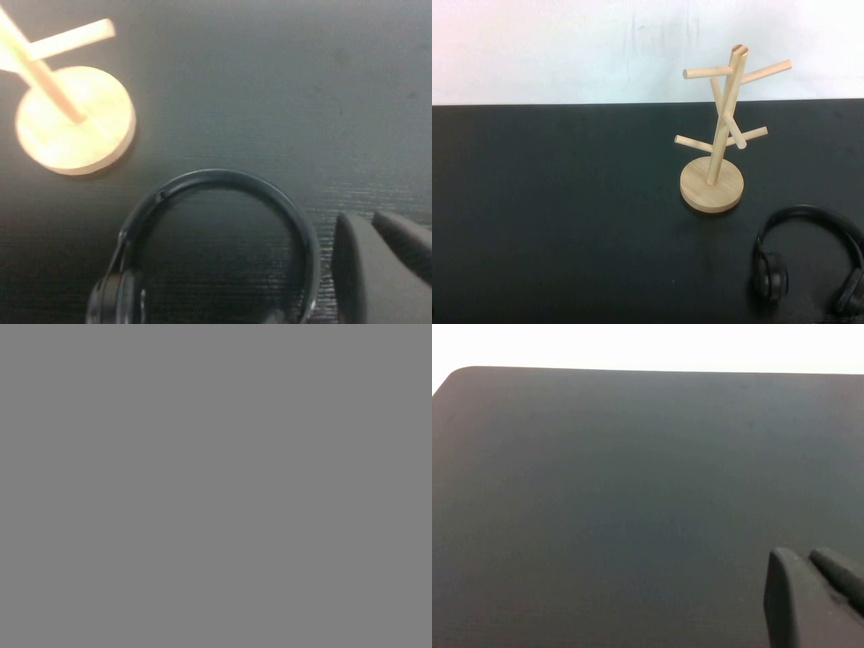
The distance between the lens and the point at x=247, y=253 is thirty-six centimetres.
The distance from the camera to the point at x=207, y=314 is thirty-four centimetres.
As far as I can tell, the point at x=179, y=287 is thirty-five centimetres from the camera.
Measured from the camera, the point at x=154, y=228 is thirty-seven centimetres away.
